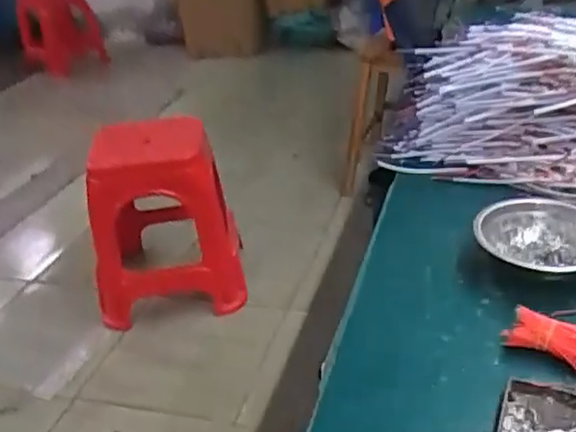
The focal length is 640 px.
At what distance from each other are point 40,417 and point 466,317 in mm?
1256

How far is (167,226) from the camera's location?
80.35 inches

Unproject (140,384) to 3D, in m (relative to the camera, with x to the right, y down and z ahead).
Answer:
(-0.361, 0.414, 1.594)

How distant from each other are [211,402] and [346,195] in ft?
2.882

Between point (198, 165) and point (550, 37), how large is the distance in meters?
0.994

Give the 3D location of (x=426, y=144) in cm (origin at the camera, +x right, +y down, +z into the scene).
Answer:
(18.0, -9.3, 82.5)

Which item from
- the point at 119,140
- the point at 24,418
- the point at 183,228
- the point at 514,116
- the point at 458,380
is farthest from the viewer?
the point at 183,228

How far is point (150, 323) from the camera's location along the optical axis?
1.705m

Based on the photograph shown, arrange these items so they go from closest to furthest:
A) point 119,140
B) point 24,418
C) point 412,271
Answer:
point 412,271 → point 24,418 → point 119,140

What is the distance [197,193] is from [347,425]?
1.179 m

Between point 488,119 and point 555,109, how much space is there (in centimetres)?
8.0

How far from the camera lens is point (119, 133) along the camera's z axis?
1.678m

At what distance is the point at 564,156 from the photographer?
0.727 meters

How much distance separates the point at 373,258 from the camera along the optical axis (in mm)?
655

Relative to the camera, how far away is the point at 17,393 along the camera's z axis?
1.545 metres

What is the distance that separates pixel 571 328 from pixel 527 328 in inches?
1.36

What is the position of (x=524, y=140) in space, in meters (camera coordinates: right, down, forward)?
(0.284, -0.091, 0.760)

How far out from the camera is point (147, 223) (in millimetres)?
2075

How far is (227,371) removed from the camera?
5.300 feet

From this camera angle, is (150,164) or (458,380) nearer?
(458,380)

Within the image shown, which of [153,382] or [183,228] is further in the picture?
[183,228]

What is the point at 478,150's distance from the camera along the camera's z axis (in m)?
0.790
